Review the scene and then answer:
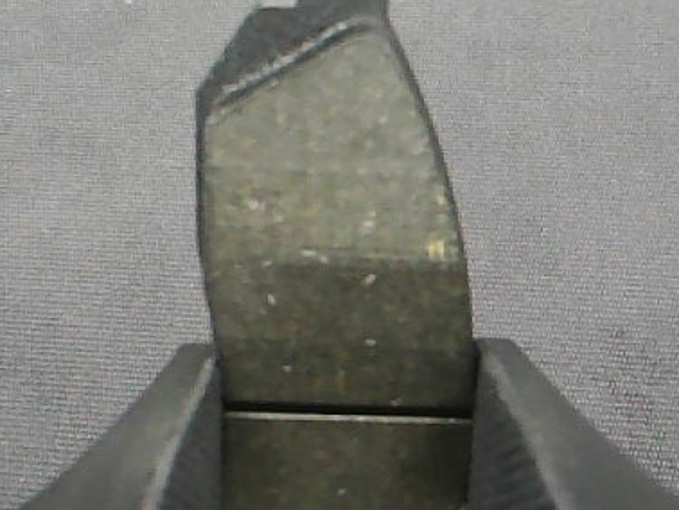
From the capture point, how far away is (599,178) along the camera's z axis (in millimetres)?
380

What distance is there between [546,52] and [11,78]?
0.263 metres

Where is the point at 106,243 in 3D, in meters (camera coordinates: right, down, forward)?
(-0.101, -0.005, 0.388)

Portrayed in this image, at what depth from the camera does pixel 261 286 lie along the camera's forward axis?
118mm

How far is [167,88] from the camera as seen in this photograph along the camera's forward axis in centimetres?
42.7

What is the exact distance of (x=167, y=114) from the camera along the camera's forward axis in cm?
41.9

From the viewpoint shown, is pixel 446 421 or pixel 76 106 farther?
pixel 76 106

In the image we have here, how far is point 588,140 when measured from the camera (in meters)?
0.390

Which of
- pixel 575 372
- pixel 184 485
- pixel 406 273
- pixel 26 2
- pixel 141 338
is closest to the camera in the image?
pixel 184 485

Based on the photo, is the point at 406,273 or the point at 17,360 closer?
the point at 406,273

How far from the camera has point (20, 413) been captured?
0.354 metres

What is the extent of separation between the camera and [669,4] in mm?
425

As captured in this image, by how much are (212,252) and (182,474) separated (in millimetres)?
34

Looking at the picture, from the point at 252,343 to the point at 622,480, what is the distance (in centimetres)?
5.2

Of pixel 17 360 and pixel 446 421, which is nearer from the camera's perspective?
pixel 446 421

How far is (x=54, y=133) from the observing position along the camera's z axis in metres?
0.420

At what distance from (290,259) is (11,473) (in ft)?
0.876

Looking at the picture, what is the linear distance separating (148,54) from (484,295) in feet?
0.683

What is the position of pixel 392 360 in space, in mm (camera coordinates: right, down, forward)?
(7, 14, 121)

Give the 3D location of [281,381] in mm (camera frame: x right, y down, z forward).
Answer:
(-8, 17, 121)

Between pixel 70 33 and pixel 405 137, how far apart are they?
0.376 meters

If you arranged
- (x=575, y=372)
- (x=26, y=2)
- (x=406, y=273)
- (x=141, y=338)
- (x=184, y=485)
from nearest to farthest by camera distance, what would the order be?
(x=184, y=485), (x=406, y=273), (x=575, y=372), (x=141, y=338), (x=26, y=2)

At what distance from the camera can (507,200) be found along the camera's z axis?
0.380 meters
